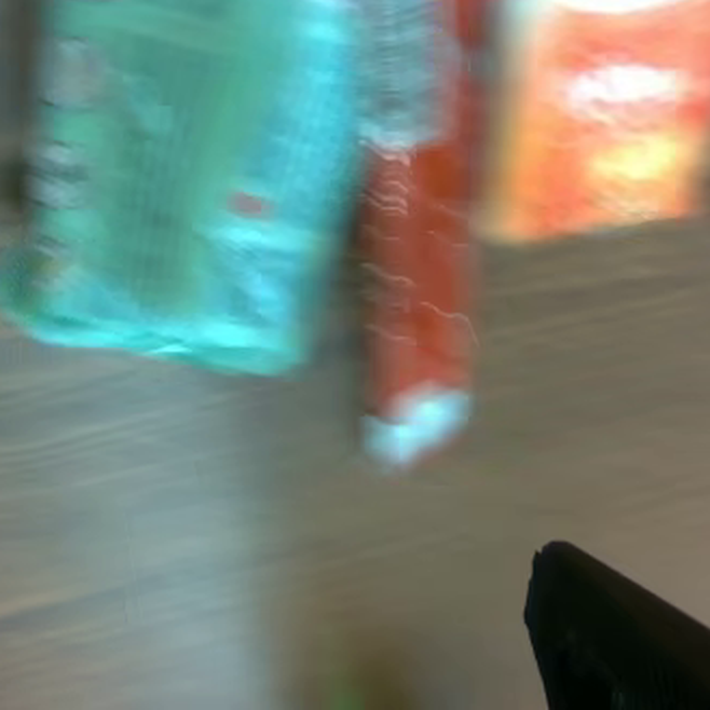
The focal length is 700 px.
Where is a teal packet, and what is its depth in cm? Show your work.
Position in the image: (190, 147)
Opposite edges: (37, 110), (350, 171)
Size in the image = sqrt((350 - 37)^2 + (171 - 110)^2) = 319 px
True size: about 6.7 cm
Depth = focal length * true size / size in the image = 700 * 6.7 / 319 = 14.7 cm
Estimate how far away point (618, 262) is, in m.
0.201
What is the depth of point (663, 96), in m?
0.148
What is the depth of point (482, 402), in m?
0.224
